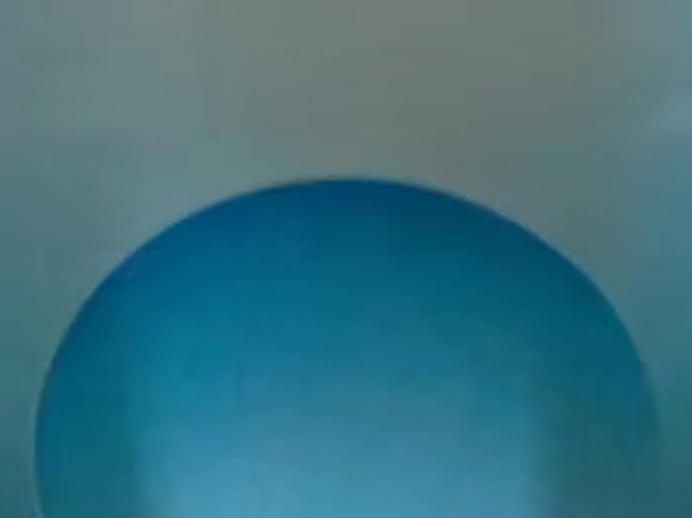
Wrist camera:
camera to the spot at (679,398) distance pls
It's about 7.8 cm away.
Give me the depth of the spot at (443,252).
Around 7.5 cm.
distance camera the spot at (262,112)
About 7.3 cm from the camera.
How far is the spot at (144,245) from me, looking through this camera?
7.6 cm or so.
What depth would a depth sensor at the camera report for the spot at (366,203)?
I'd estimate 7.4 cm.
Looking at this photo, what's the depth of the spot at (262,12)?
Roughly 7.1 cm from the viewpoint.
How far does the camera sit from the spot at (606,265)?
It's 7.5 cm away.
